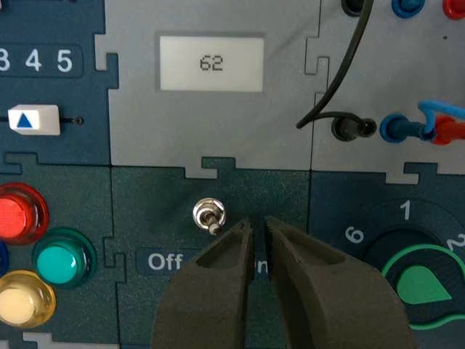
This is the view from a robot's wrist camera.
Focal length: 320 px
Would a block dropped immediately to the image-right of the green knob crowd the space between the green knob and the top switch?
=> No
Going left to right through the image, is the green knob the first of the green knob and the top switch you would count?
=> No
